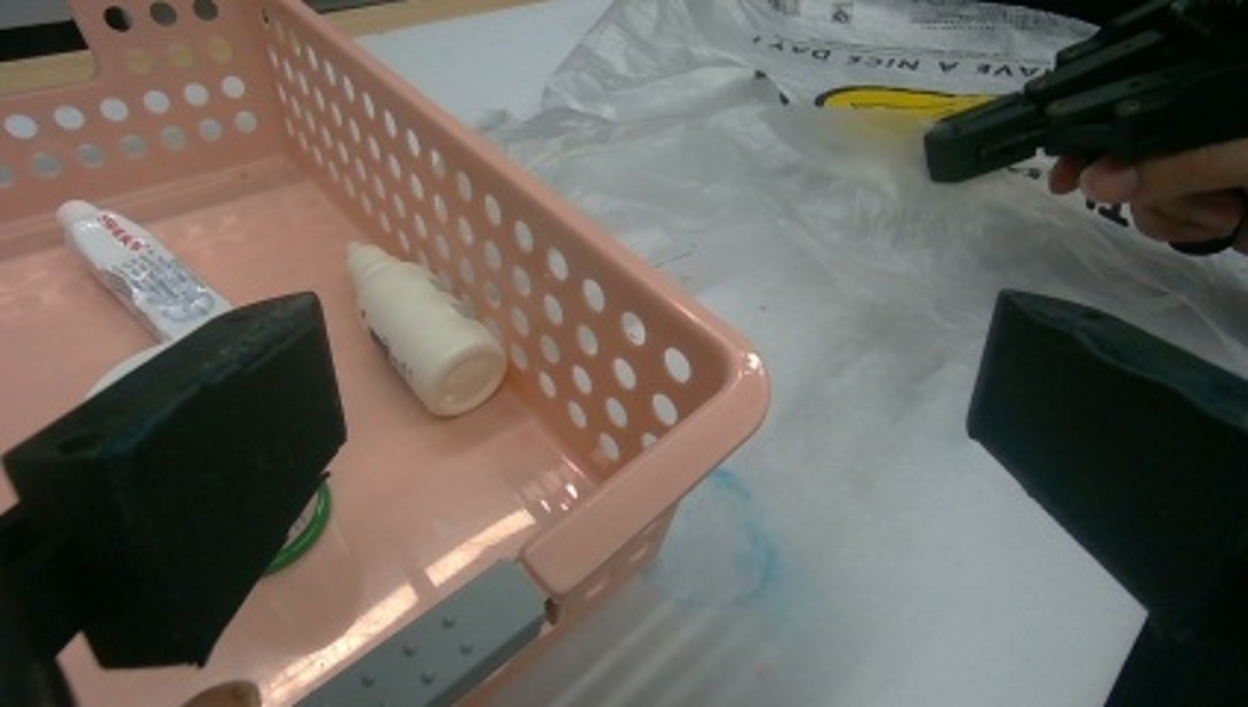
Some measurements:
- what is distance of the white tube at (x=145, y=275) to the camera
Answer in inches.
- Looks like 8.7 in.
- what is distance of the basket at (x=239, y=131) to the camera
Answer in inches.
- Looks like 11.3 in.
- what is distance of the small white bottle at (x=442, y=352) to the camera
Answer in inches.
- Looks like 7.7 in.
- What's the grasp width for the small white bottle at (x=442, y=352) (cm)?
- 2.6 cm
